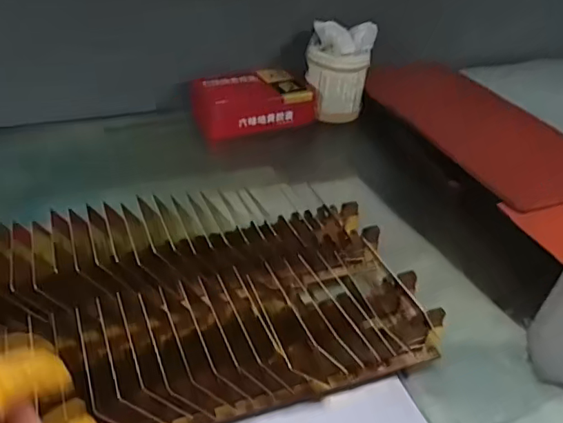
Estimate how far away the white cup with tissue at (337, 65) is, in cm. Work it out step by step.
Edge pixels: (344, 27), (324, 122)
Physical span ≈ 14.8 cm
Apparent span = √((344 − 324)² + (122 − 27)²) = 97 px
Focal length ≈ 530 px
Distance = focal length × physical span ÷ apparent span = 530 × 14.8 ÷ 97 = 80.9 cm
